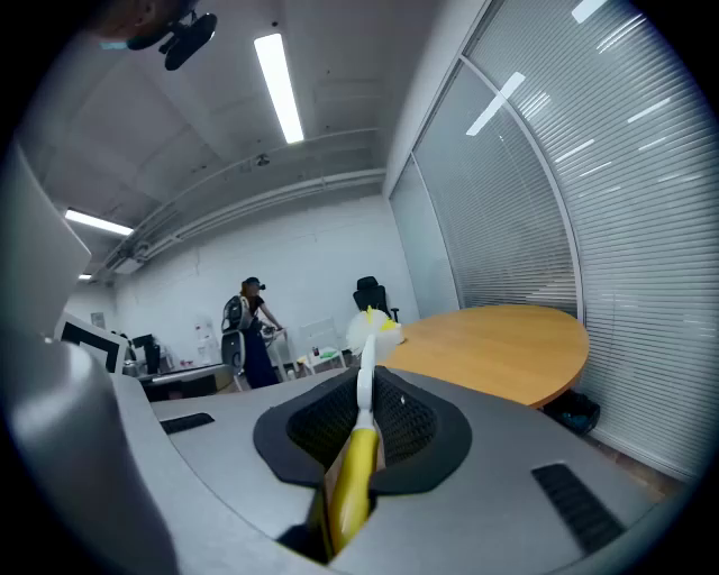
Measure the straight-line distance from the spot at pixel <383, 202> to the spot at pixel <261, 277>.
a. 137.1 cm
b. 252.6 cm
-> b
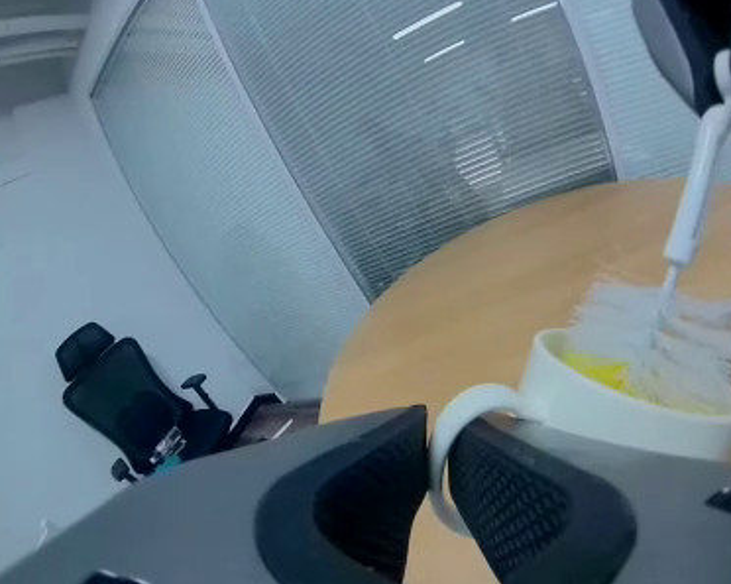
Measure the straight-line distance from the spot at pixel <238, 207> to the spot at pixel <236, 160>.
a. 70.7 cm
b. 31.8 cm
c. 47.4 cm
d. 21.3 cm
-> d
